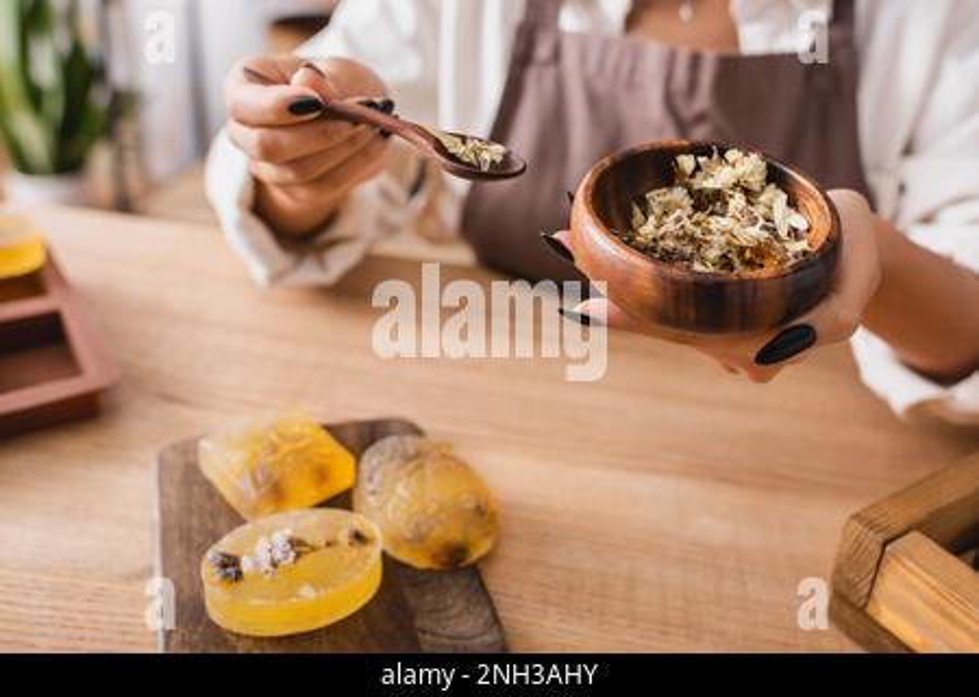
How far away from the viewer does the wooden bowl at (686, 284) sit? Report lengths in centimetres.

57.5

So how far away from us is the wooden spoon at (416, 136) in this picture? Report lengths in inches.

25.9

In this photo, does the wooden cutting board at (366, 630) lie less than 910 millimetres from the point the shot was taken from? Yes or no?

yes

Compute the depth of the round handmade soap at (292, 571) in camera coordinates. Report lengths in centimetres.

63.4

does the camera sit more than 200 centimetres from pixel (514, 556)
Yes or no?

no

